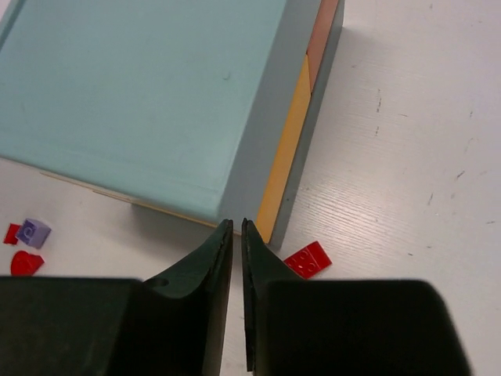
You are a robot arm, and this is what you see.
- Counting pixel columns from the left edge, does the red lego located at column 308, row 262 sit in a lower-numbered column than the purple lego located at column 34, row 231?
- no
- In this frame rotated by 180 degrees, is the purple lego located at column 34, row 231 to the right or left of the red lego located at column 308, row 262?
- right
